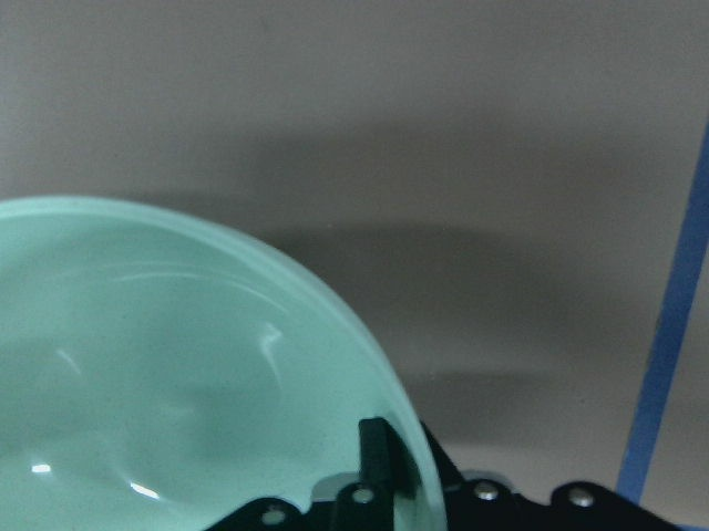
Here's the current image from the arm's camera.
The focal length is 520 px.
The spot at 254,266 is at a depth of 17 centimeters.
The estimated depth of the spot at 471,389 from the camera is 19 centimeters.
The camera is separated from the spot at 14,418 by 18 centimeters.
